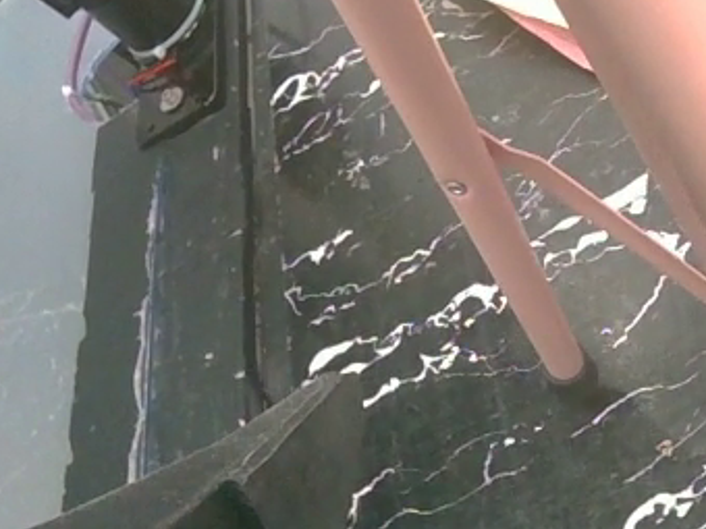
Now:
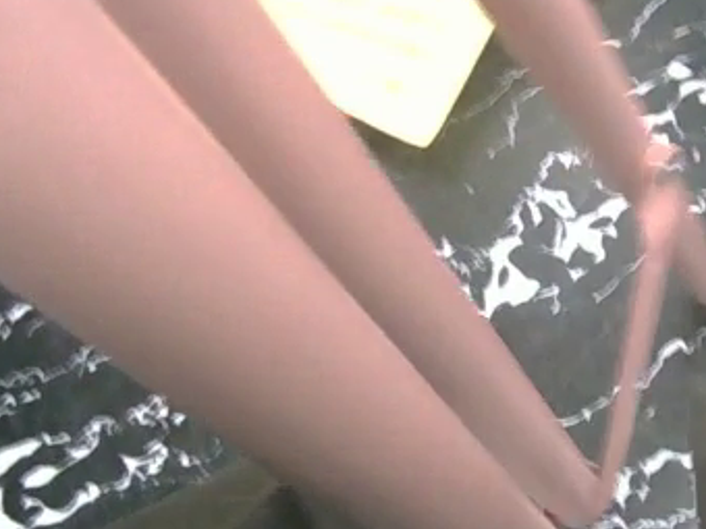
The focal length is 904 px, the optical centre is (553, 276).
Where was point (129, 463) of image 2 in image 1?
[426, 359]
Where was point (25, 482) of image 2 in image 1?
[340, 375]
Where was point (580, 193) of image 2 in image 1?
out of view
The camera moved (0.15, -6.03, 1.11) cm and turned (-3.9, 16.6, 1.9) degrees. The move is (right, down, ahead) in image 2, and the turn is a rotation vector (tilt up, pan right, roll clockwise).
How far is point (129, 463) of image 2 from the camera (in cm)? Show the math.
Match in image 1: (426, 359)
Lens distortion: small
Without the rotation = (426, 359) rotated by (3.9, -16.6, -1.9) degrees = (142, 311)
Parallax in y = 311 - 463 = -152 px
Pixels from centre = 311 - 276 = 35 px
Depth = (focal length * move down - pixels from centre * move ahead) / parallax = (904 * (-6.03) - 35 * 1.11) / (-152) = (-5451.12 - 38.85) / (-152) = -5489.97 / (-152) = 36.1 cm
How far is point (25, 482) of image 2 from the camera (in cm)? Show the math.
Match in image 1: (340, 375)
Lens distortion: small
Without the rotation = (340, 375) rotated by (3.9, -16.6, -1.9) degrees = (39, 333)
Parallax in y = 333 - 482 = -149 px
Pixels from centre = 333 - 276 = 57 px
Depth = (focal length * move down - pixels from centre * move ahead) / parallax = (904 * (-6.03) - 57 * 1.11) / (-149) = (-5451.12 - 63.27) / (-149) = -5514.39 / (-149) = 37.0 cm
